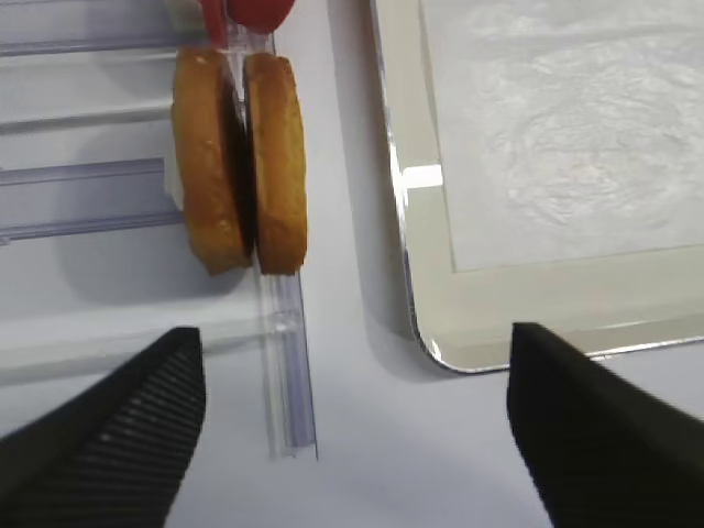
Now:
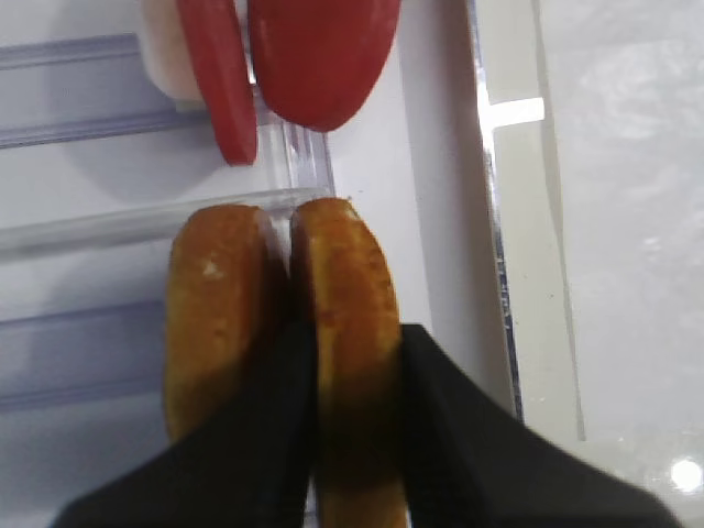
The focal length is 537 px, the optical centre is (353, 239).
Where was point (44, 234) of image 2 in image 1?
[75, 112]
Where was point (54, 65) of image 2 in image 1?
[90, 0]
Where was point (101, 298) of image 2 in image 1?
[113, 158]
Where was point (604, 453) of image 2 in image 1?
[470, 281]
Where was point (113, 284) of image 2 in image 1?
[122, 148]
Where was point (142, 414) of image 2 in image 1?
[138, 242]
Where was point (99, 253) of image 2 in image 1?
[113, 127]
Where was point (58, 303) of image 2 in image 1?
[82, 160]
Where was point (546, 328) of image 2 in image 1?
[427, 191]
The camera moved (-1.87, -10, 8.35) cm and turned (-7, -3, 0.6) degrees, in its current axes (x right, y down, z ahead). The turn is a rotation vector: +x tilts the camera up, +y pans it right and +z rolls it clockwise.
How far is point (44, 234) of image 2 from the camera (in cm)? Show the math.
Match in image 1: (75, 112)
Lens distortion: small
Corrected for the turn = (75, 112) rotated by (7, 3, -0.6) degrees = (99, 47)
Shift in y = 47 - 234 = -187 px
Pixels from centre = 47 - 239 = -192 px
Depth = (focal length * move down - pixels from centre * move ahead) / shift = (537 * (-10) - (-192) * 8.35) / (-187) = (-5370 - (-1603.2)) / (-187) = -3766.8 / (-187) = 20.1 cm
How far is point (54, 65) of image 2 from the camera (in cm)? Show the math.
Match in image 1: (90, 0)
Lens distortion: small
Corrected for the turn = (90, 0) rotated by (7, 3, -0.6) degrees = (106, -73)
Shift in y = -73 - 65 = -138 px
Pixels from centre = -73 - 239 = -312 px
Depth = (focal length * move down - pixels from centre * move ahead) / shift = (537 * (-10) - (-312) * 8.35) / (-138) = (-5370 - (-2605.2)) / (-138) = -2764.8 / (-138) = 20.0 cm
